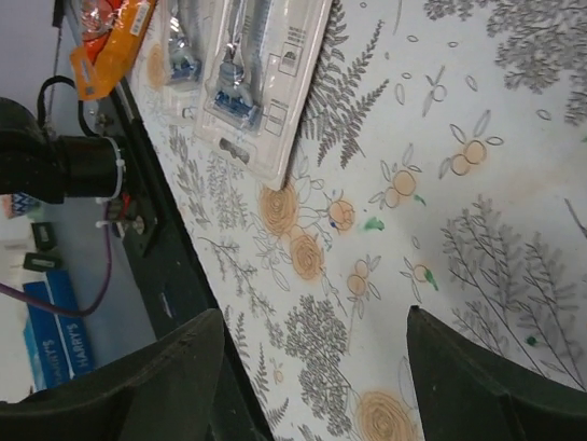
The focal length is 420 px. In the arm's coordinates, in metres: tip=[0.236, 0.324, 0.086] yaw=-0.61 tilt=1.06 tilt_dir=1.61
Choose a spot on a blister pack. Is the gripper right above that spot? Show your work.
Blister pack: at (265, 42)
Going straight down, the gripper lands at: (428, 294)
Gap right in the image ≈ -0.115 m
Gap up in the image ≈ 0.144 m
Image right, in the arm's axes = (cos(yaw), sin(yaw)) = (cos(-0.61), sin(-0.61)) = (0.820, -0.573)
Image up, in the arm's axes = (-sin(yaw), cos(yaw)) = (0.573, 0.820)
Move = gap right × image right + gap up × image up = -0.115 × (0.820, -0.573) + 0.144 × (0.573, 0.820) = (-0.012, 0.184) m
Goal = tip + move = (0.236, 0.324) + (-0.012, 0.184) = (0.224, 0.508) m
Distance to move = √((-0.012)² + 0.184²) = 0.184 m
Lined up (within 0.02 m)? 0.184 ≥ 0.02, so no
